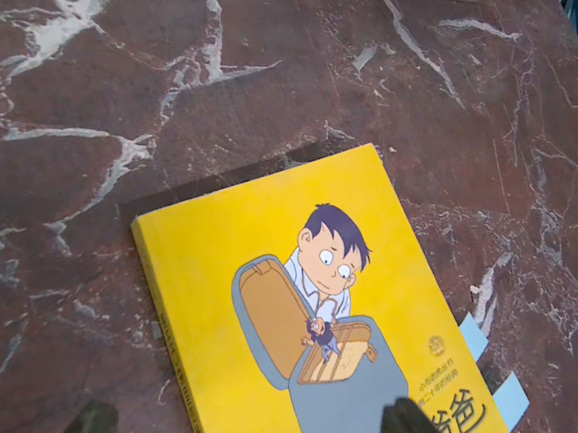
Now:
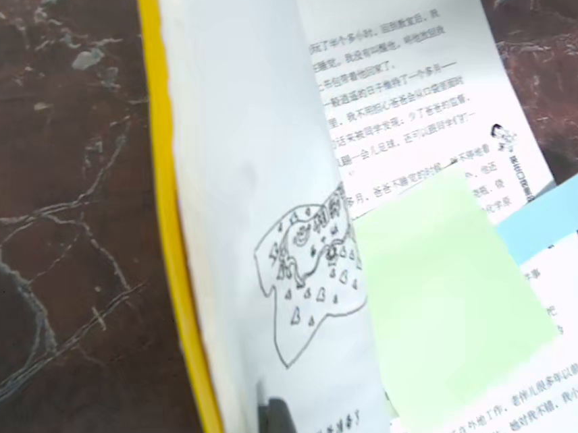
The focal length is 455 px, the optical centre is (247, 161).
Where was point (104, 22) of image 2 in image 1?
[7, 211]
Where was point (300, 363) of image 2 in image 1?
out of view
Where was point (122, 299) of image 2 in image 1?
out of view
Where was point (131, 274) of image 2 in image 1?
out of view
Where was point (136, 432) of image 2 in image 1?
out of view
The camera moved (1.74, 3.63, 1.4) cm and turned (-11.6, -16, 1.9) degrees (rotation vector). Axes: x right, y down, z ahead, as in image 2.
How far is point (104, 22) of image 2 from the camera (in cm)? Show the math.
Same point in image 1: (7, 211)
Lens distortion: small, but non-square pixels can throw off triangulation
Depth ~ 19.1 cm
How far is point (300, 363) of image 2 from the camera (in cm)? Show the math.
Same point in image 1: out of view, so can't triangulate
Depth ~ 10.2 cm
